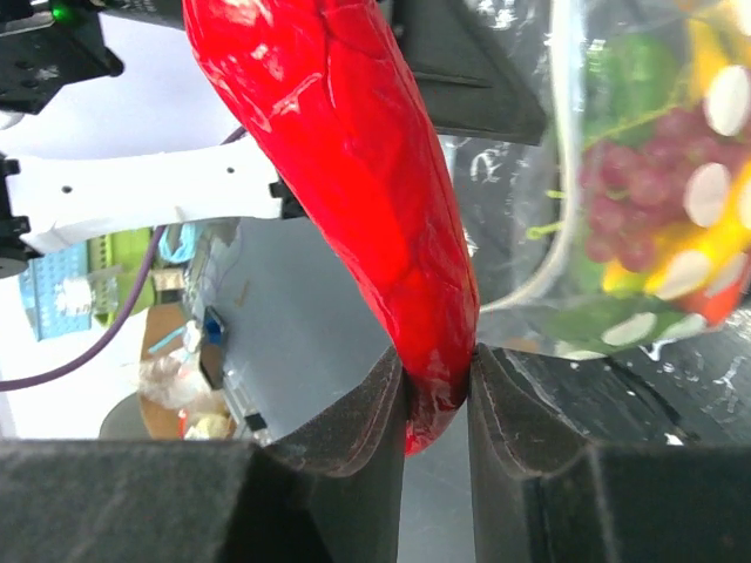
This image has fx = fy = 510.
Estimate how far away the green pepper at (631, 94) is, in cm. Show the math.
Real span ≈ 4.7 cm
Edge pixels: (629, 144), (634, 34)
Span in pixels = √((634 - 629)² + (144 - 34)²) = 110 px
Depth = focal length × real span / span in pixels = 510 × 4.7 / 110 = 21.8 cm
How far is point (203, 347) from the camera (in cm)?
90.3
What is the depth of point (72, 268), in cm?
83.0
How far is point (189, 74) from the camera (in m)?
0.666
